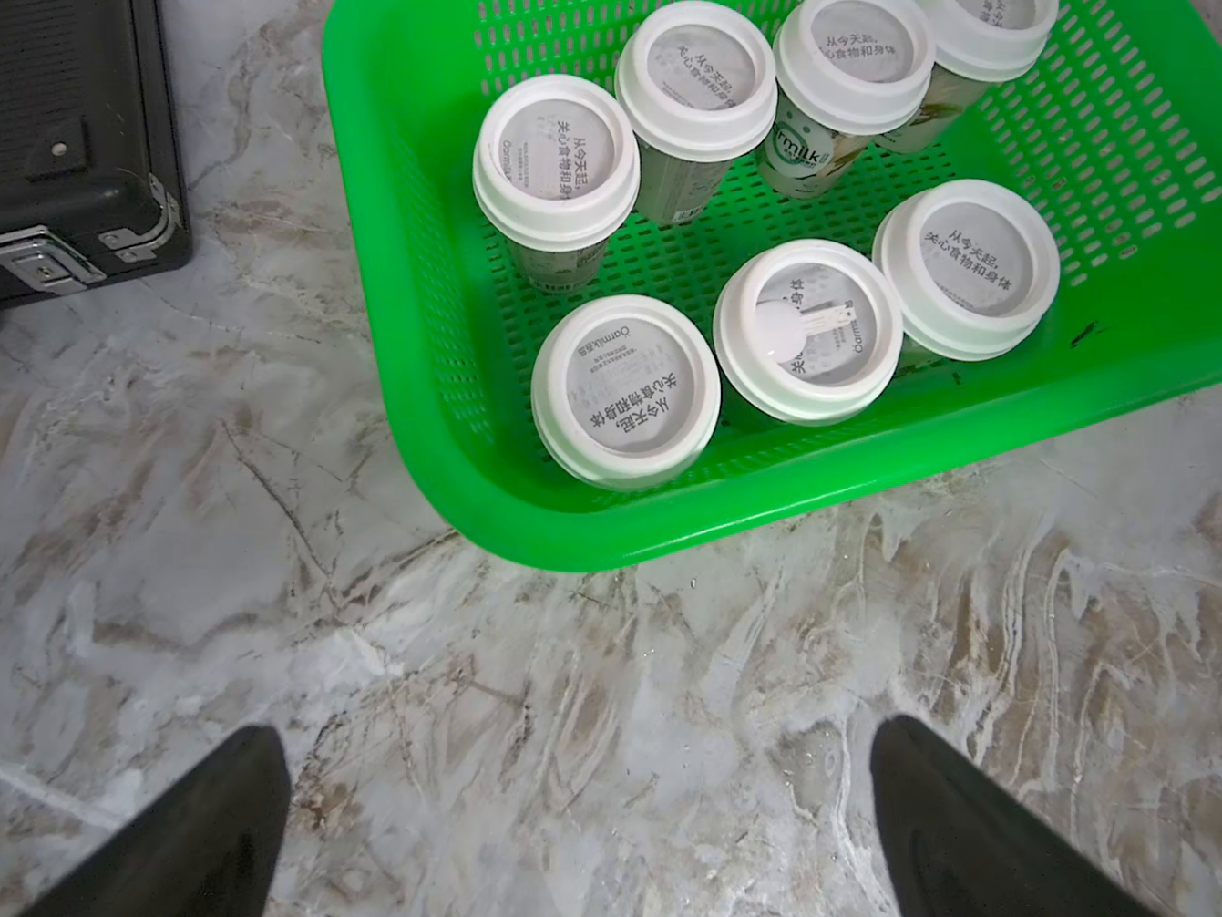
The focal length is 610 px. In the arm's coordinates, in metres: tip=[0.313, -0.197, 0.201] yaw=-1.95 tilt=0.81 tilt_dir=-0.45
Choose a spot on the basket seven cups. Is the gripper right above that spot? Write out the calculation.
Basket seven cups: at (624, 390)
Where the gripper would land: (547, 672)
Offset right in the image ≈ 0.025 m
Offset up in the image ≈ 0.096 m
Image right, in the arm's axes = (cos(yaw), sin(yaw)) = (cos(-1.95), sin(-1.95)) = (-0.370, -0.929)
Image up, in the arm's axes = (-sin(yaw), cos(yaw)) = (0.929, -0.370)
Move = offset right × image right + offset up × image up = 0.025 × (-0.370, -0.929) + 0.096 × (0.929, -0.370) = (0.080, -0.059) m
New position = tip + move = (0.313, -0.197) + (0.080, -0.059) = (0.393, -0.256) m
Length of the move = √(0.080² + (-0.059)²) = 0.099 m
Lined up (within 0.02 m)? 0.099 ≥ 0.02, so no
